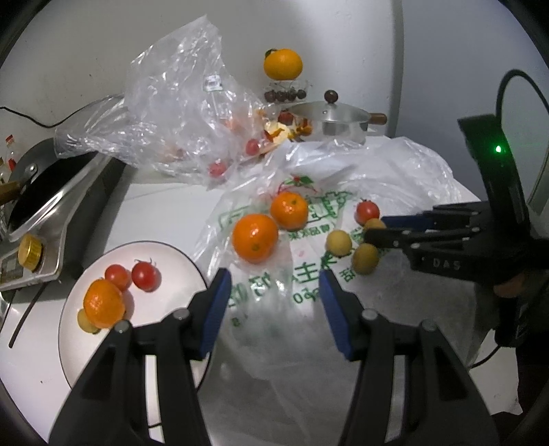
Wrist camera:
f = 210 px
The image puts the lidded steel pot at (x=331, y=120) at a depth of 33.1 cm.
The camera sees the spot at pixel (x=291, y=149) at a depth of 19.7 cm.
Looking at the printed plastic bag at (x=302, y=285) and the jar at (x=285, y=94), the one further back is the jar.
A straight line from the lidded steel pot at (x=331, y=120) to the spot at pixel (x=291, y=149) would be 19.1 cm long.
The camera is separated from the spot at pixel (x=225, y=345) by 13.9 cm.
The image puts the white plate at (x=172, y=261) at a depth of 17.3 cm.
